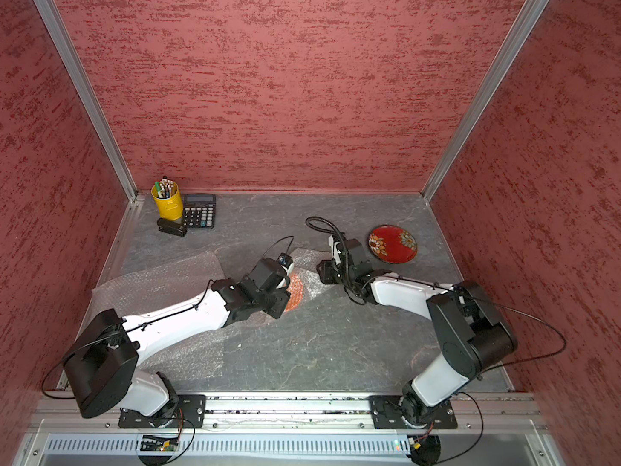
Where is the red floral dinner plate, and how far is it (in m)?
(393, 244), 1.070 m
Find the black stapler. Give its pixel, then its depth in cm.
(174, 228), 108.3 cm
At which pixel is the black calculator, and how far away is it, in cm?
(199, 211), 114.1 cm
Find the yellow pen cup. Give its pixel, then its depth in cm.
(169, 209), 108.6 cm
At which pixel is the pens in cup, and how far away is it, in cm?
(165, 188), 101.1 cm
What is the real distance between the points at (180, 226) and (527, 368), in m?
1.087
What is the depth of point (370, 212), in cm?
118.2
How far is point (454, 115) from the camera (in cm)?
101.0
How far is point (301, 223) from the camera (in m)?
1.142
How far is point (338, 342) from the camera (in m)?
0.868
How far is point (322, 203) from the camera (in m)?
1.214
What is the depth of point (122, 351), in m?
0.421
